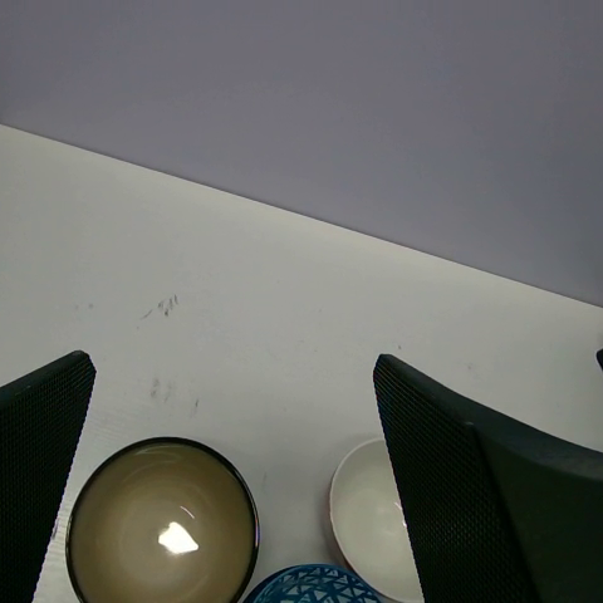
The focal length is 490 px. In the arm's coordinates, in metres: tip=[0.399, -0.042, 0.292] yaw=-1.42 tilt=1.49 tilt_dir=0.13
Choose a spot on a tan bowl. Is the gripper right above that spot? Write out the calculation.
Tan bowl: pixel (165, 518)
Spot straight below the gripper: (156, 524)
Offset right in the picture ≈ 0.006 m
Offset up in the picture ≈ 0.005 m
Picture right, in the arm's axes = (cos(yaw), sin(yaw)) = (cos(-1.42), sin(-1.42)) = (0.150, -0.989)
Picture up, in the arm's axes = (-sin(yaw), cos(yaw)) = (0.989, 0.150)
Move = offset right × picture right + offset up × picture up = 0.006 × (0.150, -0.989) + 0.005 × (0.989, 0.150) = (0.006, -0.005) m
New position = tip + move = (0.399, -0.042) + (0.006, -0.005) = (0.405, -0.047) m
Distance to move = √(0.006² + (-0.005)²) = 0.008 m
Lined up (within 0.02 m)? 0.008 < 0.02, so yes
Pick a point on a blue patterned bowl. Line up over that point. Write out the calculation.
Blue patterned bowl: pixel (300, 583)
Spot straight below the gripper: (156, 524)
Offset right in the picture ≈ 0.099 m
Offset up in the picture ≈ -0.037 m
Picture right, in the arm's axes = (cos(yaw), sin(yaw)) = (cos(-1.42), sin(-1.42)) = (0.150, -0.989)
Picture up, in the arm's axes = (-sin(yaw), cos(yaw)) = (0.989, 0.150)
Move = offset right × picture right + offset up × picture up = 0.099 × (0.150, -0.989) + (-0.037) × (0.989, 0.150) = (-0.022, -0.103) m
New position = tip + move = (0.399, -0.042) + (-0.022, -0.103) = (0.377, -0.145) m
Distance to move = √((-0.022)² + (-0.103)²) = 0.105 m
Lined up already (within 0.02 m)? 0.105 ≥ 0.02, so no
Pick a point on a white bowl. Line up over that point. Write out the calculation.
White bowl: pixel (368, 524)
Spot straight below the gripper: (156, 524)
Offset right in the picture ≈ 0.174 m
Offset up in the picture ≈ 0.011 m
Picture right, in the arm's axes = (cos(yaw), sin(yaw)) = (cos(-1.42), sin(-1.42)) = (0.150, -0.989)
Picture up, in the arm's axes = (-sin(yaw), cos(yaw)) = (0.989, 0.150)
Move = offset right × picture right + offset up × picture up = 0.174 × (0.150, -0.989) + 0.011 × (0.989, 0.150) = (0.037, -0.170) m
New position = tip + move = (0.399, -0.042) + (0.037, -0.170) = (0.436, -0.212) m
Distance to move = √(0.037² + (-0.170)²) = 0.174 m
Lined up already (within 0.02 m)? 0.174 ≥ 0.02, so no
